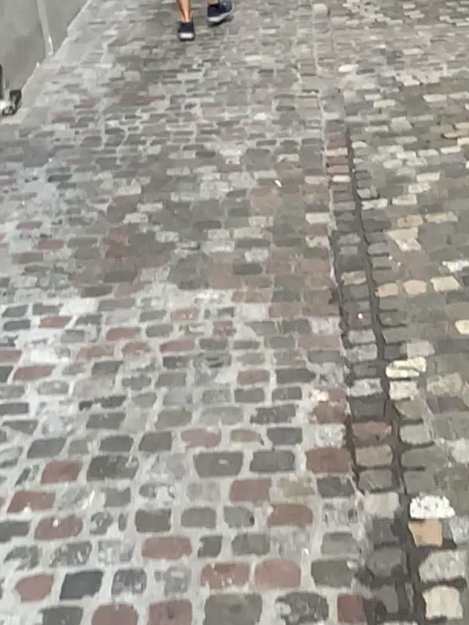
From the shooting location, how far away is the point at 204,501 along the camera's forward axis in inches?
108

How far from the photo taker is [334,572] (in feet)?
8.15

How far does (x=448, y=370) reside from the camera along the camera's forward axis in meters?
3.19

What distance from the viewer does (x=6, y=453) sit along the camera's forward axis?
9.69 ft

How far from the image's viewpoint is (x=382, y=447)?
2880 millimetres

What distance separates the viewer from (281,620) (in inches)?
93.2

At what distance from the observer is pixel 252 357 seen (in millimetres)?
3337

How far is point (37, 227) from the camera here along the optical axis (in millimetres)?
4312

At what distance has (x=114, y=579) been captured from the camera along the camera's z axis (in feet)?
8.23
